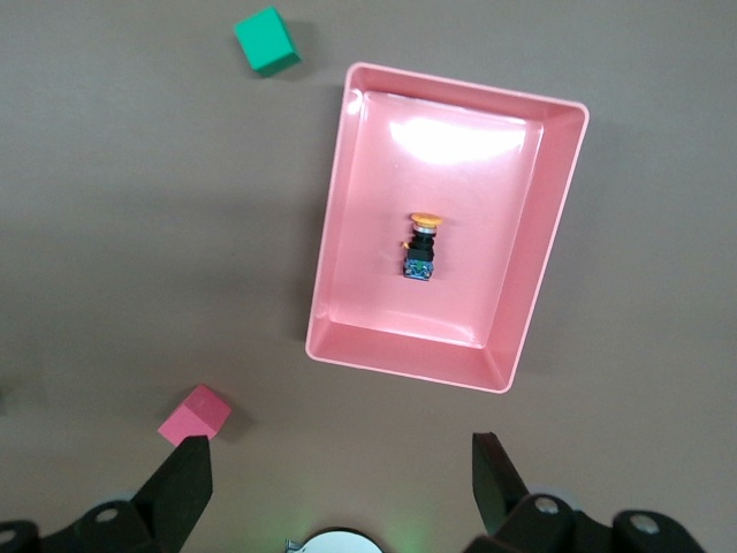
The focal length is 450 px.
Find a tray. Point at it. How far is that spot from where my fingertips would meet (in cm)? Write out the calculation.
Where the fingertips would meet: at (341, 440), depth ≈ 16.4 cm
Tray: at (461, 91), depth ≈ 45.5 cm
Ahead = object depth − fingertip depth = 45.5 − 16.4 = 29.1 cm
Right of the fingertips ≈ 10.3 cm
Down from the fingertips ≈ -25.1 cm
Straight-line distance = √(ahead² + right² + down²) = √(29.1² + 10.3² + (-25.1)²) = 39.8 cm
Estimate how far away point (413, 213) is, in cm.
56.1
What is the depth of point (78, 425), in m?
0.679
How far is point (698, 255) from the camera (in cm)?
55.5
